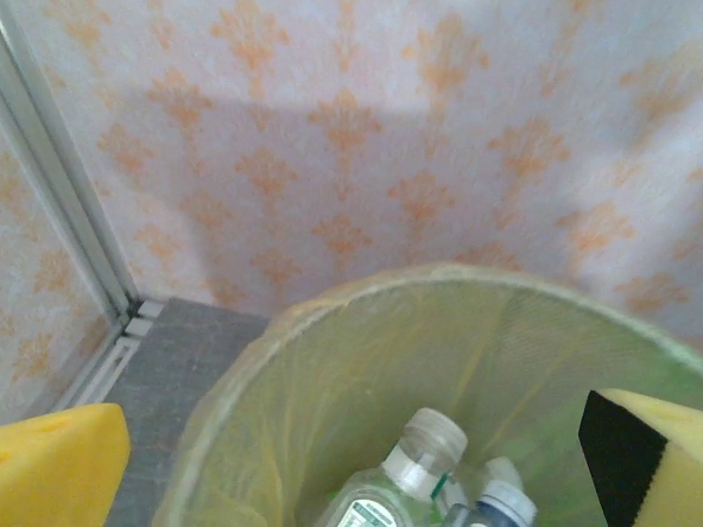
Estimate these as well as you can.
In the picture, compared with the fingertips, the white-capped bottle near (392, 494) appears lower.
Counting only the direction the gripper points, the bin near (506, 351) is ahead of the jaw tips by 16.3 centimeters.
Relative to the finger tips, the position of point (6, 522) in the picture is lower.
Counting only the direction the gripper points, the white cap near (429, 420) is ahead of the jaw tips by 16.5 centimeters.
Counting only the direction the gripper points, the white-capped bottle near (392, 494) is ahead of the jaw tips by 12.3 centimeters.
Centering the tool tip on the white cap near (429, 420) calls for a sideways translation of 5.3 centimeters right.
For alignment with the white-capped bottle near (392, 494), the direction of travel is right.
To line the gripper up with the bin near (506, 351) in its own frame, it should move 9.6 centimeters right and 11.4 centimeters down.
